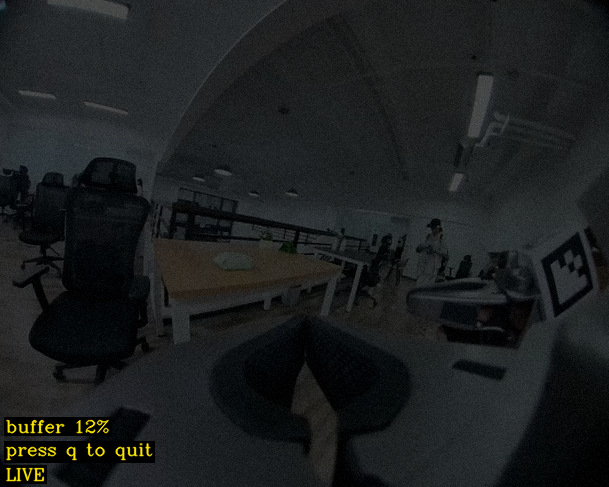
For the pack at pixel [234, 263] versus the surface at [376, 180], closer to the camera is the pack at pixel [234, 263].
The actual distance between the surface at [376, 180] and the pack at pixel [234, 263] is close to 19.8 feet.
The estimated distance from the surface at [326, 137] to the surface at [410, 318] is 14.7 feet.
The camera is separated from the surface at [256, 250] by 4.4 feet.
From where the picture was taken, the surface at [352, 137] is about 12.1 feet away.
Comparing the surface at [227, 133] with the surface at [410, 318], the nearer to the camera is the surface at [410, 318].
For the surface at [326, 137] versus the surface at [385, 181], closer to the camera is the surface at [326, 137].
